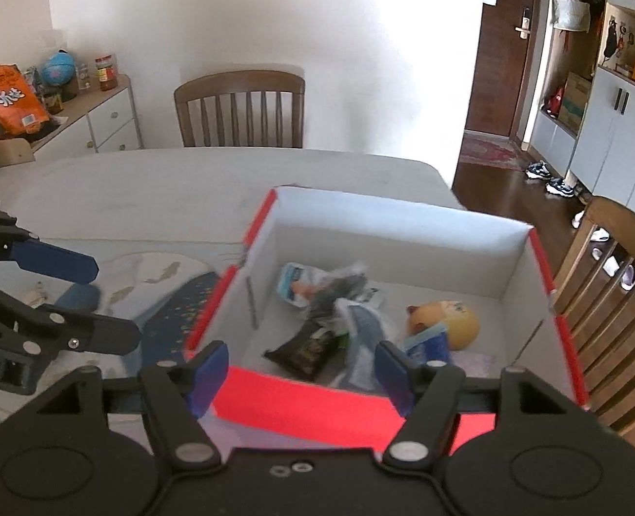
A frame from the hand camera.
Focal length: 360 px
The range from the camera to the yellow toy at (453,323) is 30.8 cm.
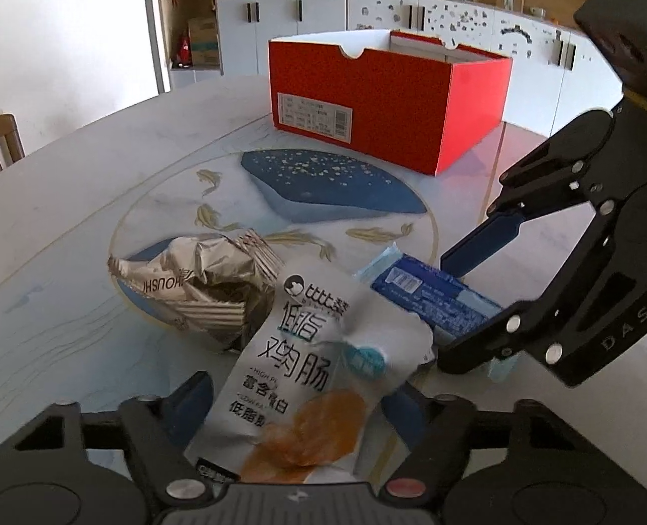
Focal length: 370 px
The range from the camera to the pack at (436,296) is 19.1 cm.
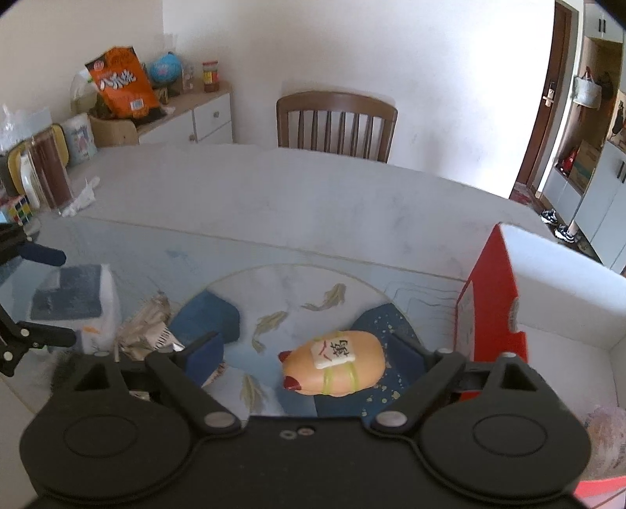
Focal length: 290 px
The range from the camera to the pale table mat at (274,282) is 30.6 cm.
